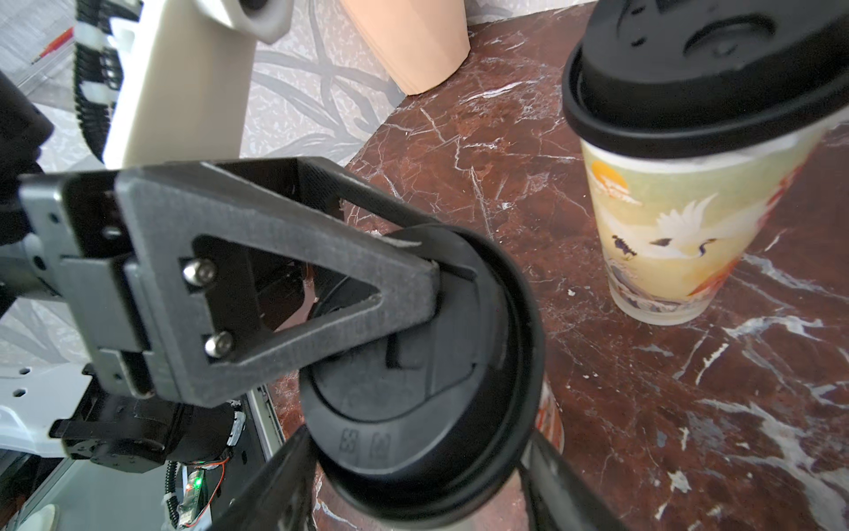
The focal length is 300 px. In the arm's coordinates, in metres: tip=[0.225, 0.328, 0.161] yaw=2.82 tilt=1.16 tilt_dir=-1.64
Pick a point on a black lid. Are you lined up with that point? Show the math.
Black lid: pixel (691, 78)
Going straight down, the gripper lands at: (416, 438)
Offset right in the picture ~ 0.102 m
Offset up in the picture ~ 0.078 m
Picture right, in the arm's axes = (cos(yaw), sin(yaw)) = (cos(2.82), sin(2.82)) = (-0.949, 0.316)
Picture up, in the arm's axes = (-sin(yaw), cos(yaw)) = (-0.316, -0.949)
Move = offset right * picture right + offset up * picture up = 0.102 * (-0.949, 0.316) + 0.078 * (-0.316, -0.949) = (-0.121, -0.042) m
Target = tip + move = (0.225, 0.328) + (-0.121, -0.042) = (0.104, 0.286) m
Distance to move = sqrt((-0.121)**2 + (-0.042)**2) = 0.128 m
Lined up (within 0.02 m)? 0.128 >= 0.02, so no
